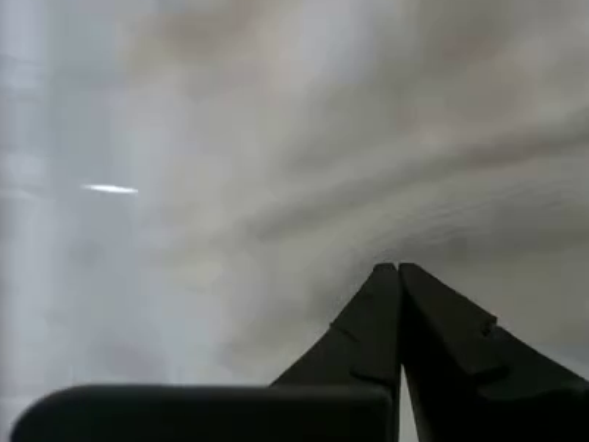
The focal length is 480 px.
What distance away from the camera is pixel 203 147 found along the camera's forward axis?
0.647 ft

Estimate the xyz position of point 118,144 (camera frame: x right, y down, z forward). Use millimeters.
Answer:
(-84, -37, 239)

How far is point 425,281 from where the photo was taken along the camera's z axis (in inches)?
3.66

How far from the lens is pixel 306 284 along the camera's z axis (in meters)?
0.167

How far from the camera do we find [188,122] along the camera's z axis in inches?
7.94

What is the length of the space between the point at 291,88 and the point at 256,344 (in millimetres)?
97

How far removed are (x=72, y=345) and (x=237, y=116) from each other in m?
0.186

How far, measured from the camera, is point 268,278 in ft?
0.590

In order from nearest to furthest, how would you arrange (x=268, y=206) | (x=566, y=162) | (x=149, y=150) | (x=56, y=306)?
(x=566, y=162) → (x=268, y=206) → (x=149, y=150) → (x=56, y=306)

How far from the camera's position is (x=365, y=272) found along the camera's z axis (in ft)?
0.493

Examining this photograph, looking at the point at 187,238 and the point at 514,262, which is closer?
the point at 514,262

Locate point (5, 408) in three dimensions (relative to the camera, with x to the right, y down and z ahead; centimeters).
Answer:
(-20.4, 13.3, 36.5)

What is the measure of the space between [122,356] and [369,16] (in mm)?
205

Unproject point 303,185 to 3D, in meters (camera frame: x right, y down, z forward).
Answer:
(0.003, -0.012, 0.164)

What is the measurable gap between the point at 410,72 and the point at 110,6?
0.166m

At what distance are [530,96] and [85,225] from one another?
9.11 inches

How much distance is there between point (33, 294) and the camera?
0.320 metres

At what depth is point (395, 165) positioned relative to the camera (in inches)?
5.49

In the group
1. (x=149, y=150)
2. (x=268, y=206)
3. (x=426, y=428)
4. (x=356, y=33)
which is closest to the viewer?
(x=426, y=428)

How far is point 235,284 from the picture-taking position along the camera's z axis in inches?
7.53

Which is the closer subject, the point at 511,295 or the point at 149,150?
the point at 511,295

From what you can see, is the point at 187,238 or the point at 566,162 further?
the point at 187,238

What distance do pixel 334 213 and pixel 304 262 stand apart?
2.2 centimetres
